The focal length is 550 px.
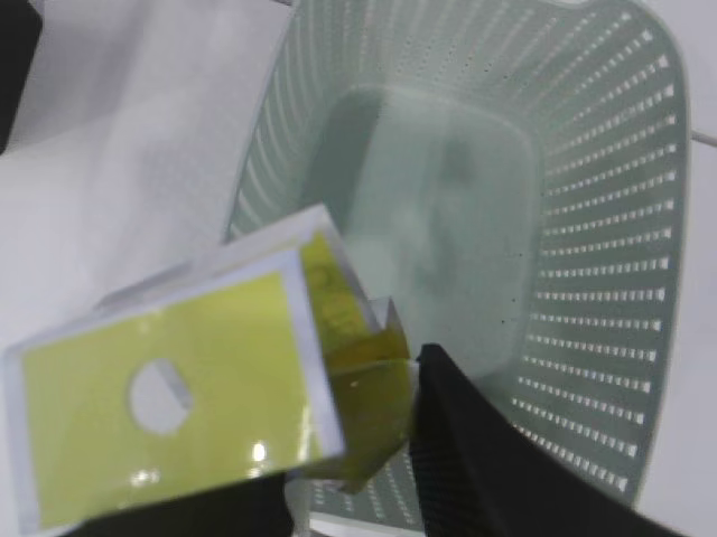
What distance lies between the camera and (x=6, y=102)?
0.251 meters

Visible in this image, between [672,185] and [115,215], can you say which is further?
[115,215]

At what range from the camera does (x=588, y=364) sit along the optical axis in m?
0.220

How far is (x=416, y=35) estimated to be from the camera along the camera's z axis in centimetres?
25.2

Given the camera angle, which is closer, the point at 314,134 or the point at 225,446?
the point at 225,446

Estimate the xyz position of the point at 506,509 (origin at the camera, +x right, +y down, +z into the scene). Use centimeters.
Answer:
(1.7, 3.0, 6.3)

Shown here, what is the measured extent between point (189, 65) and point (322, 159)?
7.8 cm

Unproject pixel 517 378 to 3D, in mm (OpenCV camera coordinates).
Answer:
(74, 62, 261)

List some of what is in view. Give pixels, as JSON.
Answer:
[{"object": "waste paper", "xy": [192, 392]}]

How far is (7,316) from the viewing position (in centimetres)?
24.3

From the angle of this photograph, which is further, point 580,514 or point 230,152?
point 230,152

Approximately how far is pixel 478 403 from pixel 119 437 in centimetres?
5.5

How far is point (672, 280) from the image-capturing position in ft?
0.630

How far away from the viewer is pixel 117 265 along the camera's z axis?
25.2 cm

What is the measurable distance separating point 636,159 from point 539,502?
0.631 ft

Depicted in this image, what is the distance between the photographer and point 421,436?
10.5 centimetres

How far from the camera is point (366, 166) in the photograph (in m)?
0.272

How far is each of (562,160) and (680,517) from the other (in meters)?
0.186
